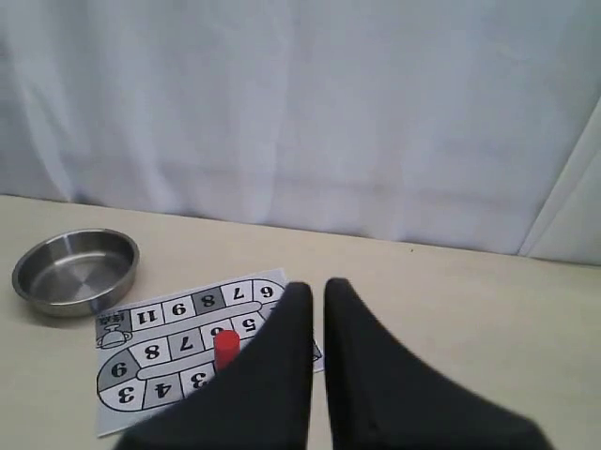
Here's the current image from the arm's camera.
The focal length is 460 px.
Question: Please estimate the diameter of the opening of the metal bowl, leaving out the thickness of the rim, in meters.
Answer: 0.169 m.

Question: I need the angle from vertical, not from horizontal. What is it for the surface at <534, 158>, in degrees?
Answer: 2°.

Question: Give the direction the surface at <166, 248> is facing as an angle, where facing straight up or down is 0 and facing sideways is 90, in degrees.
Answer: 0°.

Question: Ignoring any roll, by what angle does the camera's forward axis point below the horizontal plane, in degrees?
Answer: 36°.

